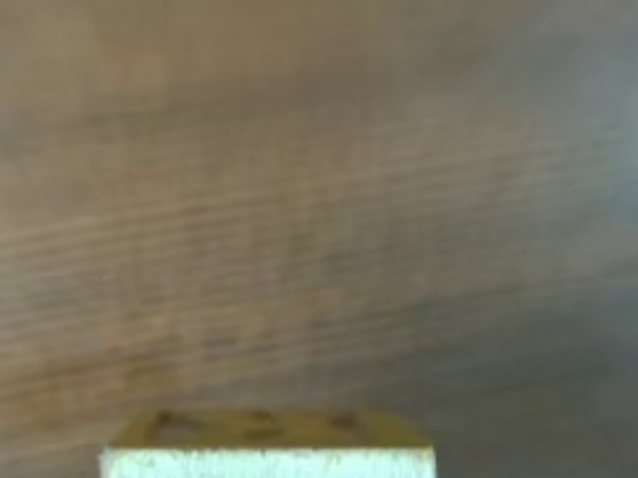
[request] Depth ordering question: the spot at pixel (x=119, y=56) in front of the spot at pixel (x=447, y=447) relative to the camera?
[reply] yes
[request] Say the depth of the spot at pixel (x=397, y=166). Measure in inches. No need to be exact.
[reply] about 7 in
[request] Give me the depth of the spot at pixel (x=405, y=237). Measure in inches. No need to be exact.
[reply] about 7 in
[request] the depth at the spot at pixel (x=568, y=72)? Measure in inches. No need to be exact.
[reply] about 7 in
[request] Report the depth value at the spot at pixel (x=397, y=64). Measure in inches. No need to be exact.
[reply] about 7 in
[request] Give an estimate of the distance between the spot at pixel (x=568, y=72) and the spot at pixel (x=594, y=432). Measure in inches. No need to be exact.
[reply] about 3 in
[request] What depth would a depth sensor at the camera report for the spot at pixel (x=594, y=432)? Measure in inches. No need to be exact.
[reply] about 8 in
